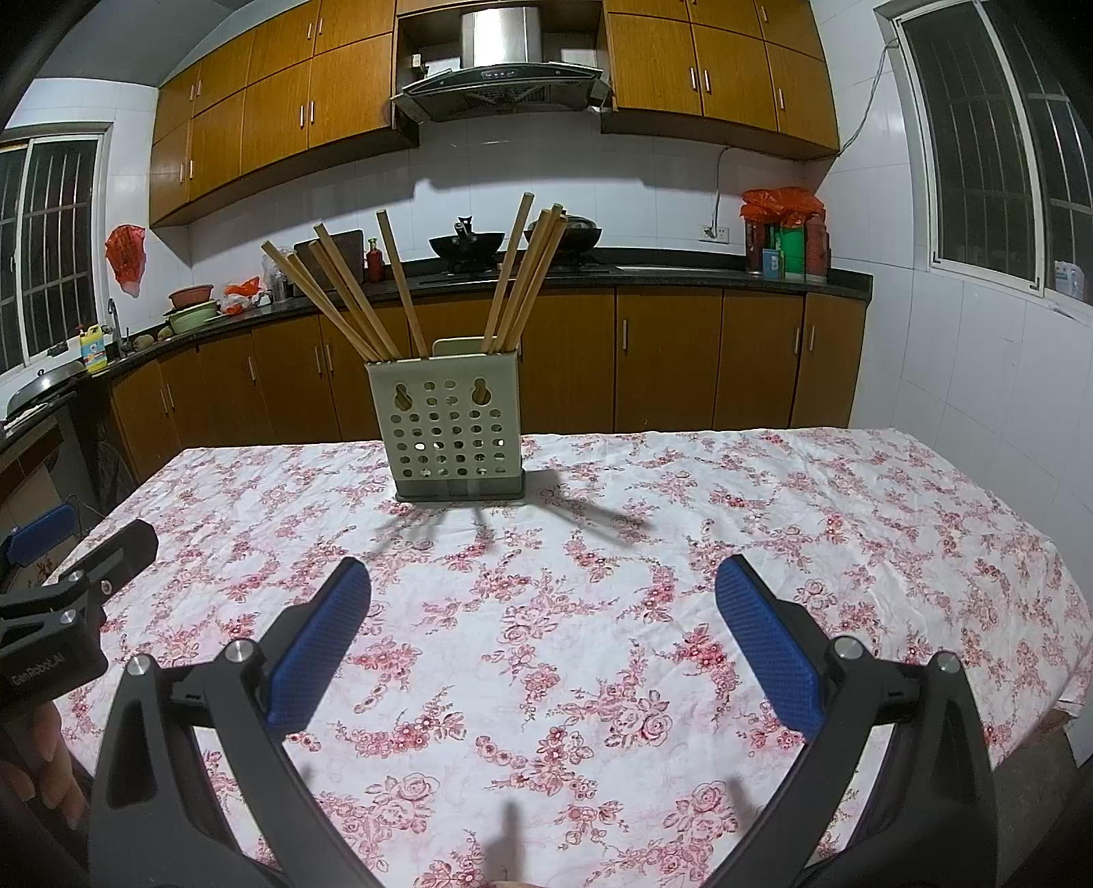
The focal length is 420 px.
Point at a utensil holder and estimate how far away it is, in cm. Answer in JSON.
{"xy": [449, 408], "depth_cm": 35.9}
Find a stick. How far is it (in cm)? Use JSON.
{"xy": [495, 313], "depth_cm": 30.7}
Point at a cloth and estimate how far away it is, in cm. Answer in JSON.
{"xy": [544, 704], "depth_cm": 20.5}
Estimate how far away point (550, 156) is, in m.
1.662
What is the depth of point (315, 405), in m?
1.592
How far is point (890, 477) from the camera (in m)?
0.397
